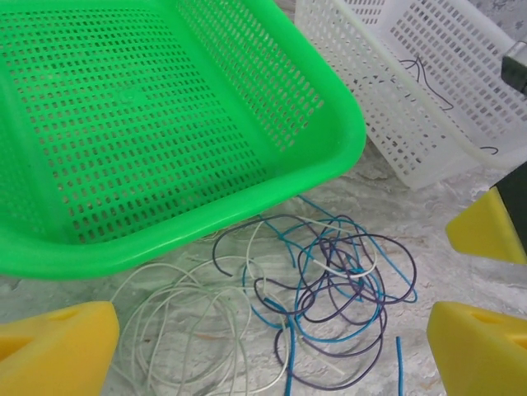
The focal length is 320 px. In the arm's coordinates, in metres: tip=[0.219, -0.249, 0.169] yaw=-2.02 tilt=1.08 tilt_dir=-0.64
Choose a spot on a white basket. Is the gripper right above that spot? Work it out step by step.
White basket: at (459, 134)
Where the gripper would land: (196, 376)
Error right in the picture ≈ 0.180 m
Error up in the picture ≈ 0.171 m
Picture right, in the arm's axes = (cos(yaw), sin(yaw)) = (cos(-2.02), sin(-2.02)) = (-0.434, -0.901)
Picture up, in the arm's axes = (-sin(yaw), cos(yaw)) = (0.901, -0.434)
Move = error right × picture right + error up × picture up = 0.180 × (-0.434, -0.901) + 0.171 × (0.901, -0.434) = (0.076, -0.236) m
New position = tip + move = (0.219, -0.249) + (0.076, -0.236) = (0.295, -0.485) m
Distance to move = √(0.076² + (-0.236)²) = 0.248 m
Lined up (within 0.02 m)? 0.248 ≥ 0.02, so no
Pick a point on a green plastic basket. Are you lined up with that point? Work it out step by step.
Green plastic basket: at (163, 120)
Where the gripper would land: (196, 376)
Error right in the picture ≈ -0.060 m
Error up in the picture ≈ 0.210 m
Picture right, in the arm's axes = (cos(yaw), sin(yaw)) = (cos(-2.02), sin(-2.02)) = (-0.434, -0.901)
Picture up, in the arm's axes = (-sin(yaw), cos(yaw)) = (0.901, -0.434)
Move = error right × picture right + error up × picture up = -0.060 × (-0.434, -0.901) + 0.210 × (0.901, -0.434) = (0.215, -0.037) m
New position = tip + move = (0.219, -0.249) + (0.215, -0.037) = (0.434, -0.286) m
Distance to move = √(0.215² + (-0.037)²) = 0.218 m
Lined up (within 0.02 m)? 0.218 ≥ 0.02, so no
